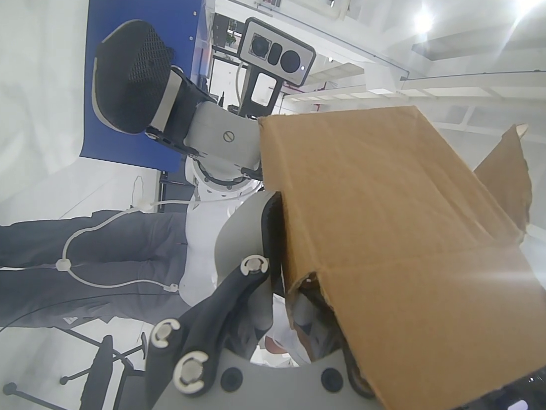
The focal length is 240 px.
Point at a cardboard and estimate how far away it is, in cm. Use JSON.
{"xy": [438, 302], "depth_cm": 6.3}
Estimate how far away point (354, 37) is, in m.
5.185
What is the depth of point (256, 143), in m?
0.185
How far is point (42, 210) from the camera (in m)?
1.300
